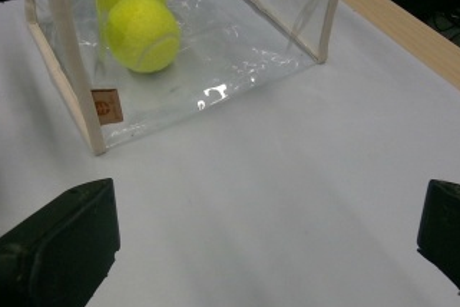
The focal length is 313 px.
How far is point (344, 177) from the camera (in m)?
0.260
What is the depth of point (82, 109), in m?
0.224
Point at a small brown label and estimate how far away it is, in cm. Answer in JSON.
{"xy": [106, 106], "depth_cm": 23.2}
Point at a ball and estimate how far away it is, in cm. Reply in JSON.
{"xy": [142, 35], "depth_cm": 26.4}
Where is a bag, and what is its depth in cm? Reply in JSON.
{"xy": [224, 63], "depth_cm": 32.5}
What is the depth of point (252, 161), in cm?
26.4
